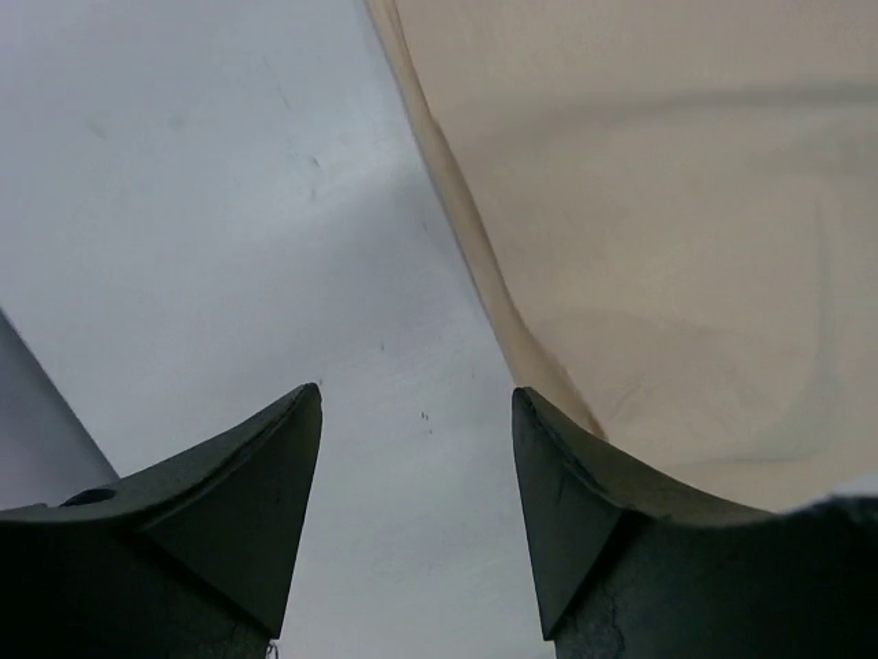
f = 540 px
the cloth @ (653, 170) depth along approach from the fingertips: 18.8 centimeters.
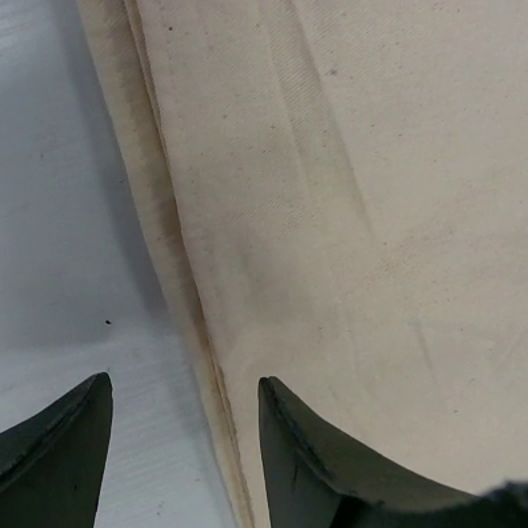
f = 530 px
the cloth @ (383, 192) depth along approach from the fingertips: 5.0 centimeters.
